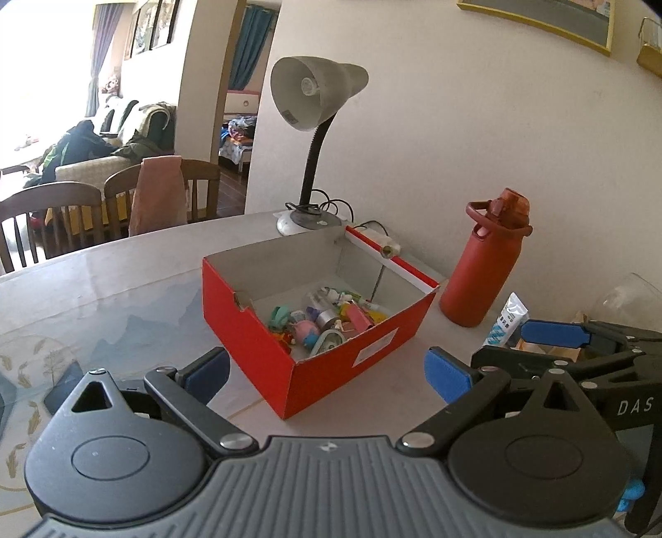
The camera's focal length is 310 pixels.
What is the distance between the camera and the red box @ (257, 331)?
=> Close to 12.1in.
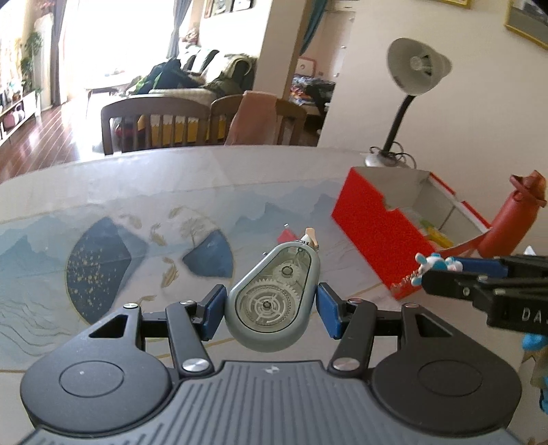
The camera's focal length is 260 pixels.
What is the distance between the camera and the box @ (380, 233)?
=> Close to 14.2in.
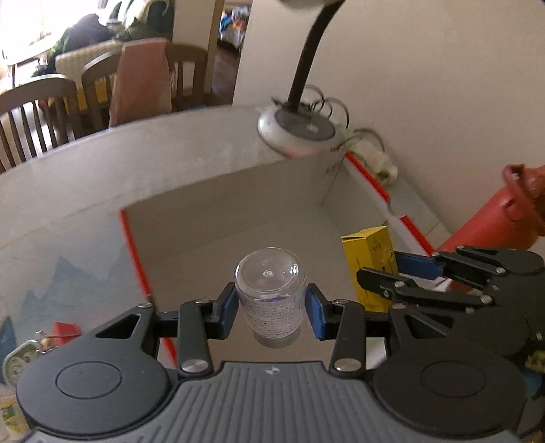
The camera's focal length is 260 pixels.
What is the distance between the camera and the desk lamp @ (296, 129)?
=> Close to 17.8in.
